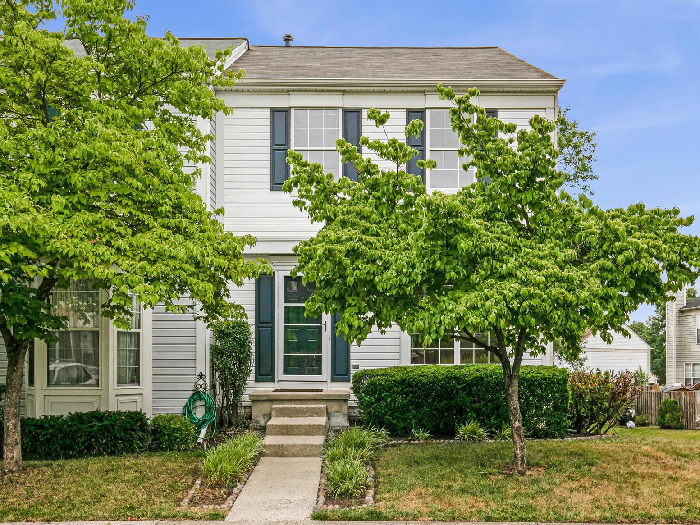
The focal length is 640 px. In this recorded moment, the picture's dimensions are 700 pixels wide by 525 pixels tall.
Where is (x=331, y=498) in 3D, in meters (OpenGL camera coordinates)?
(-0.21, -2.70, -7.38)

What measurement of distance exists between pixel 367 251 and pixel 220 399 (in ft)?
18.6

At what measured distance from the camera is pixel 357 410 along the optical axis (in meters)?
12.0

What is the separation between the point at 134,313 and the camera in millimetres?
10846

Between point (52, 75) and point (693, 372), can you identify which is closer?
point (52, 75)

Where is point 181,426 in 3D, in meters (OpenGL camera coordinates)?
(-2.61, -2.54, -10.10)

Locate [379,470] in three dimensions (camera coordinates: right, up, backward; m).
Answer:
(0.39, -2.72, -8.43)

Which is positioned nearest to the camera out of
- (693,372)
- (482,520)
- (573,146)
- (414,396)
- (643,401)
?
(482,520)

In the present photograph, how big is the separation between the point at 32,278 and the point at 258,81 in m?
6.23

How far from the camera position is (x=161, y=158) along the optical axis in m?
8.43

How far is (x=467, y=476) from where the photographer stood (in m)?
7.85

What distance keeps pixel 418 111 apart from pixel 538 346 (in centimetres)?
593

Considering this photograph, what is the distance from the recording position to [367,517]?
259 inches

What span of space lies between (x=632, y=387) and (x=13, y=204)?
12193mm

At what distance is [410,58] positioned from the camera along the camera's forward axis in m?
14.8

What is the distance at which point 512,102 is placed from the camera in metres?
12.5

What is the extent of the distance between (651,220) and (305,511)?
5256mm

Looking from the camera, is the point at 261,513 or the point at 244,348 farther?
the point at 244,348

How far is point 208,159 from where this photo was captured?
901cm

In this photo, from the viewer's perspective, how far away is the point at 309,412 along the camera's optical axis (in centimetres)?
1083

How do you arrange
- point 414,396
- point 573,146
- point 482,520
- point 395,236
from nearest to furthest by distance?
point 482,520 < point 395,236 < point 414,396 < point 573,146

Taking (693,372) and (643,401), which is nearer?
(643,401)

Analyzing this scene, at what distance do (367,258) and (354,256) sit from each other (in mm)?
185
